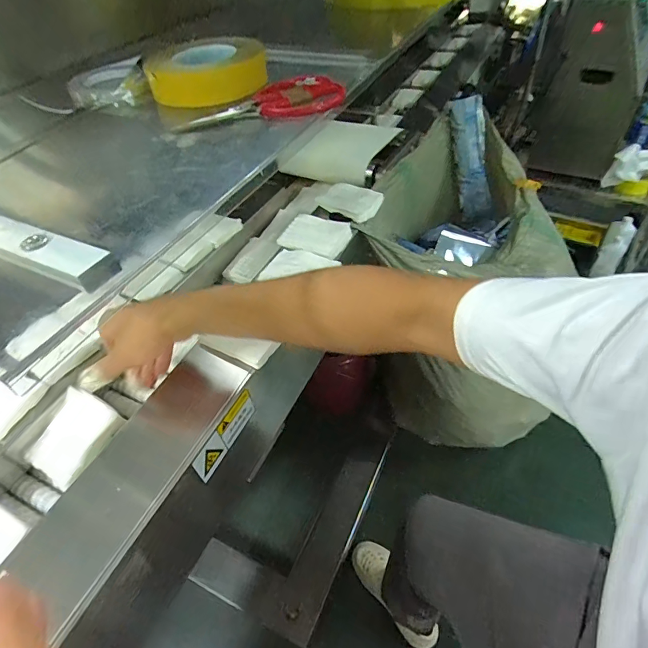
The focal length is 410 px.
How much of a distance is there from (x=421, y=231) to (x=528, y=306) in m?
0.917

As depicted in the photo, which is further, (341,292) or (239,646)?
(239,646)

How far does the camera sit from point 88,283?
0.286 metres

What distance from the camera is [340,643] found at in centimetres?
103.9

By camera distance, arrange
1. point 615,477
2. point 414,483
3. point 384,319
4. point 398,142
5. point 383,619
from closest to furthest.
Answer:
point 615,477 < point 384,319 < point 398,142 < point 383,619 < point 414,483

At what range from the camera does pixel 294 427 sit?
122.8 cm

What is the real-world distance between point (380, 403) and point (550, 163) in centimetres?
169.0

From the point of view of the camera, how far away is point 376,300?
0.391 meters

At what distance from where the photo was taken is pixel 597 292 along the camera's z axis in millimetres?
286

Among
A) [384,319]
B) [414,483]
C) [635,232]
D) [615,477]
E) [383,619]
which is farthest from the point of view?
[635,232]

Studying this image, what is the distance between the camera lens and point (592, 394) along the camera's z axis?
28.3 centimetres

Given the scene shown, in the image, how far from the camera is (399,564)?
3.739 feet

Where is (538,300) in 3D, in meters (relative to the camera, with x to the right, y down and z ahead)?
(0.162, -0.018, 0.312)

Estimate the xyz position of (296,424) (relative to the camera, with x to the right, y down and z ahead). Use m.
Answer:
(-0.082, 0.298, 1.224)

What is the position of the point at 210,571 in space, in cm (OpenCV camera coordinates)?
(-28.2, 61.1, 101.6)

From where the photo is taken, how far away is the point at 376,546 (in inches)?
45.60

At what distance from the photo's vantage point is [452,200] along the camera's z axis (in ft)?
3.686

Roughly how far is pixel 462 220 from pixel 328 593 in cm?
107.7

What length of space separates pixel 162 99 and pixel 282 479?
41.49 inches

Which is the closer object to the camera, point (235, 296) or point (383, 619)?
point (235, 296)

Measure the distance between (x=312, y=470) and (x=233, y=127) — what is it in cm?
103.8

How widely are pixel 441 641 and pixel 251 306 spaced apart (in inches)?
40.92

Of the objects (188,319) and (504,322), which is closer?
(504,322)
